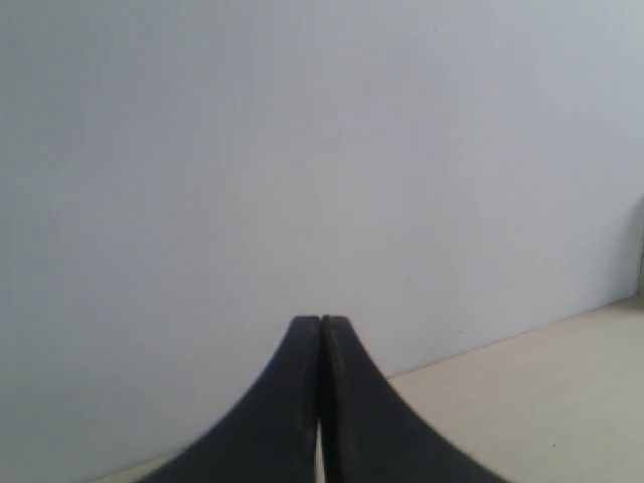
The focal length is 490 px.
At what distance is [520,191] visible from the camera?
2.585 feet

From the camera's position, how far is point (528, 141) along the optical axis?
2.488 ft

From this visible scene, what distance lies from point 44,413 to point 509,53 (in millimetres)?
780

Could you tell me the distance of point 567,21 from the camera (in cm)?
70.2

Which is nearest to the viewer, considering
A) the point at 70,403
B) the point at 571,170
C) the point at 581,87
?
the point at 70,403

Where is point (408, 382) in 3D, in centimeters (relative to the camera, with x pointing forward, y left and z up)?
(80.8, -14.3, -26.6)

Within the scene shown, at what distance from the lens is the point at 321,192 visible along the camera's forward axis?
2.183 feet

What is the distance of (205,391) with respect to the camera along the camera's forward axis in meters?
0.717

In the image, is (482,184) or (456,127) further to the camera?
(482,184)

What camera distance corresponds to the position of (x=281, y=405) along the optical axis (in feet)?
0.255

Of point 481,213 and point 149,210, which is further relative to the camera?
point 481,213

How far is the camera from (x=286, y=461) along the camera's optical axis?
0.062m

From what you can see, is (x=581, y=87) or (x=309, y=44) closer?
(x=309, y=44)

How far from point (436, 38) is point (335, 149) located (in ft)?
0.629

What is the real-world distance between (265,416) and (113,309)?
1.999 ft

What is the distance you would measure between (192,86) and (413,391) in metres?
0.560

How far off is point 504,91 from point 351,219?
28.5 centimetres

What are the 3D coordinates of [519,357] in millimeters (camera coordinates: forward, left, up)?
(832, -332, -231)

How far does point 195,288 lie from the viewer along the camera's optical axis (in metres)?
0.652

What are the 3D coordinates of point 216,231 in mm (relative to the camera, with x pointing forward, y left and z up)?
(634, 132, -16)

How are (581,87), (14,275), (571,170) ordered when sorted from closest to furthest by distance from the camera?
(14,275), (581,87), (571,170)

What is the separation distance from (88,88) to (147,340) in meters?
0.325

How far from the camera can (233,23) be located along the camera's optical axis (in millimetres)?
551
